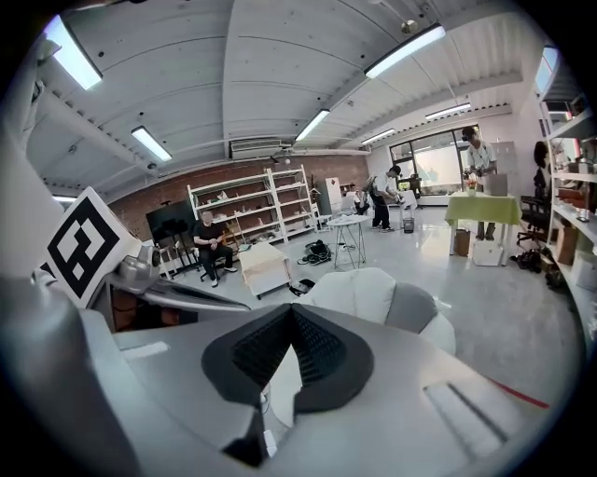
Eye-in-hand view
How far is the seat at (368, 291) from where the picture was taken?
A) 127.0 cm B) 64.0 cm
B
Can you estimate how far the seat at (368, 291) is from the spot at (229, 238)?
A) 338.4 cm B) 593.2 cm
A
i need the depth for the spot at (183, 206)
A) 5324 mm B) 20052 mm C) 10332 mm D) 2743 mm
D
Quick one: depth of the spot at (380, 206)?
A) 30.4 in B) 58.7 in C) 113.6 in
C
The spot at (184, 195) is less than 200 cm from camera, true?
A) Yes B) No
B
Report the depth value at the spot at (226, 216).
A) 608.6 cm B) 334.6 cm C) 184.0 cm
B
